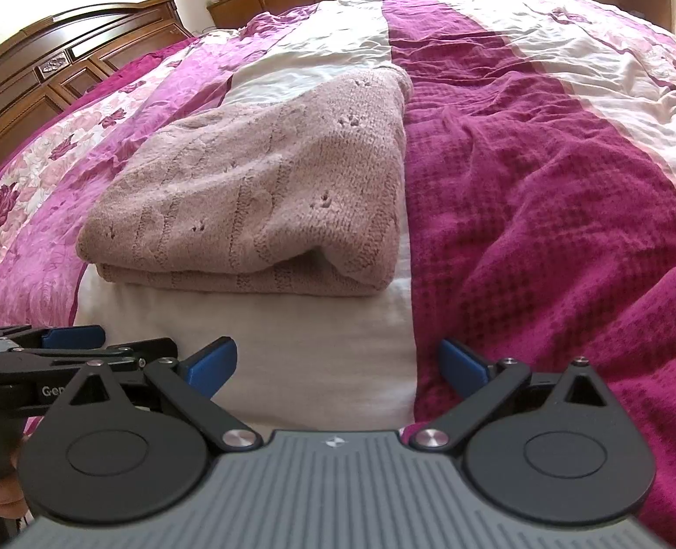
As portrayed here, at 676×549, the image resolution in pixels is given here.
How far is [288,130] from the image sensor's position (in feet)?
0.596

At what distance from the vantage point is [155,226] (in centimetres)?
17.9

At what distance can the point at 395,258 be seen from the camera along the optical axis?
153 mm

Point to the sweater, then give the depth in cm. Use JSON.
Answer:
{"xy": [258, 192], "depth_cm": 16.0}

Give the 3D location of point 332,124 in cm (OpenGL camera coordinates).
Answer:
(-0.3, 7.6, -15.5)

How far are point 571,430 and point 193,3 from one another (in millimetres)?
2799

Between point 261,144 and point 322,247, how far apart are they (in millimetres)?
99

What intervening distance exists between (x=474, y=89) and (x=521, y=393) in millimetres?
360

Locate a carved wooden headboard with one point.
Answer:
[54,66]

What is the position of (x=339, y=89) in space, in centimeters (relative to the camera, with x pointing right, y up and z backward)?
(0.1, 11.4, -17.8)

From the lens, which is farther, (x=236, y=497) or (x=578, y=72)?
(x=578, y=72)

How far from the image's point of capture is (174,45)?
118.6cm

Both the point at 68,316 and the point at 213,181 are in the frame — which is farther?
the point at 68,316

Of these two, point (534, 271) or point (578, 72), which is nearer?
point (534, 271)

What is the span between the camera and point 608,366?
0.101 meters

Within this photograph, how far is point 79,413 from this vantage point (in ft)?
0.170

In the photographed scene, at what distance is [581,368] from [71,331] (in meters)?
0.272

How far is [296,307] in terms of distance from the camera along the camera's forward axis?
0.166 metres

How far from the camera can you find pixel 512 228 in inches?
6.30
